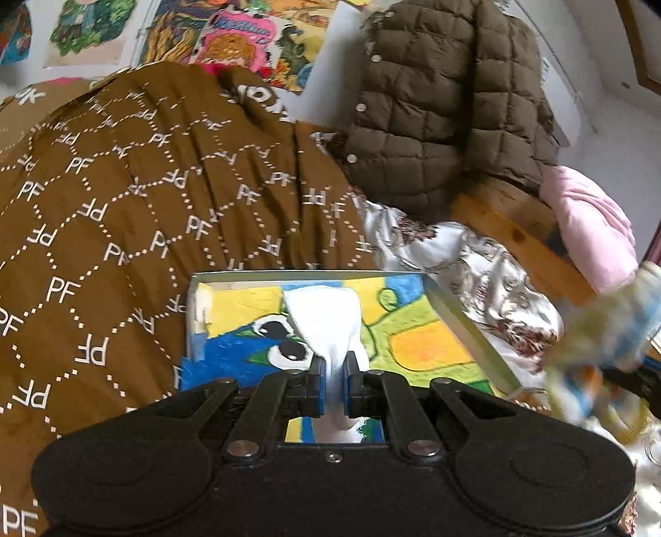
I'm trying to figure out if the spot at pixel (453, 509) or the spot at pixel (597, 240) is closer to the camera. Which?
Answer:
spot at pixel (453, 509)
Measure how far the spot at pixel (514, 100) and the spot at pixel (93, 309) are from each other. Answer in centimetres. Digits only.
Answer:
75.6
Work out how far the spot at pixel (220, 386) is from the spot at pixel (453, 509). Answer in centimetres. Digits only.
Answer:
7.5
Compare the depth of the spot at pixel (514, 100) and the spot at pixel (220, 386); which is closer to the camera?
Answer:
spot at pixel (220, 386)
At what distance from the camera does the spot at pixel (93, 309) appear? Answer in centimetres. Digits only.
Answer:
22.1
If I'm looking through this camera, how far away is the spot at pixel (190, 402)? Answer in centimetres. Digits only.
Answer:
7.8
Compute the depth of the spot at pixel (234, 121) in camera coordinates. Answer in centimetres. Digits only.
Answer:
44.8
